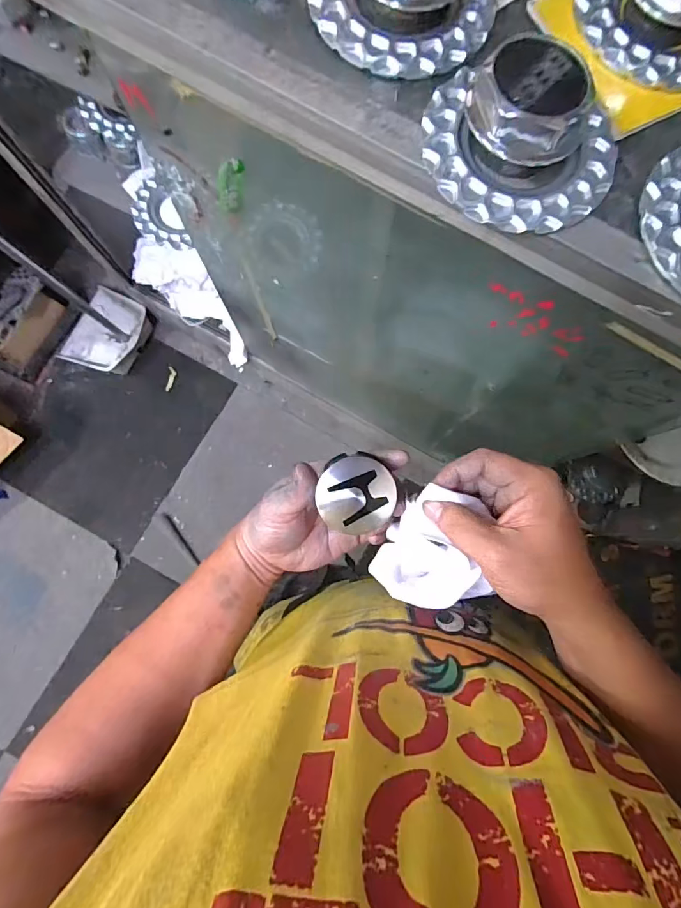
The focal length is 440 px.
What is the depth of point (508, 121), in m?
0.323
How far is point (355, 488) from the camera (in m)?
0.307
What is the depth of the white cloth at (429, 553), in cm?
32.8
